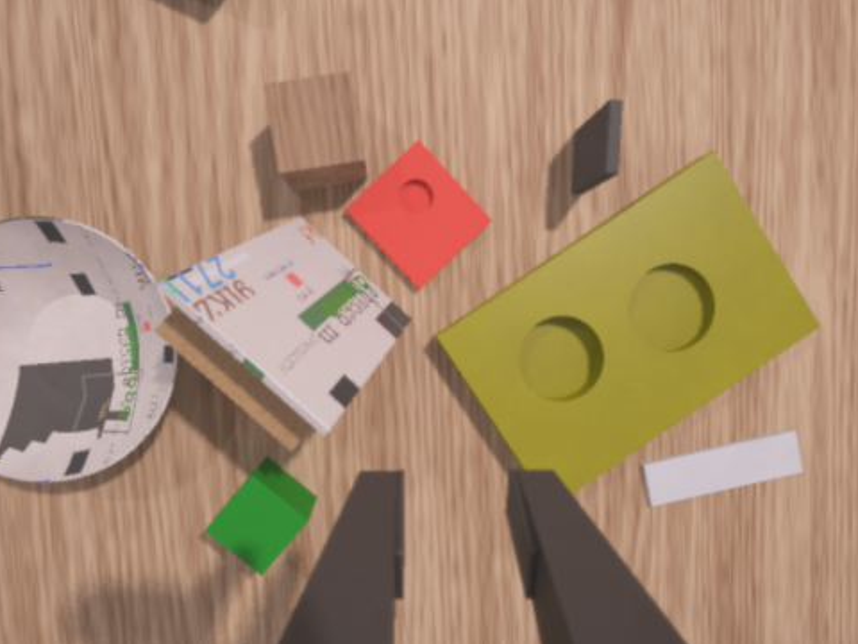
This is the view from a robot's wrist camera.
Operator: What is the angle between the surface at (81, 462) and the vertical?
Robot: 39°
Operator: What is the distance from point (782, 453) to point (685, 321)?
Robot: 10.7 cm
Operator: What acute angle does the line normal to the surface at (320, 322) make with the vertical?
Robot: 63°
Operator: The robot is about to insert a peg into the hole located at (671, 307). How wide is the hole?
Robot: 5.1 cm
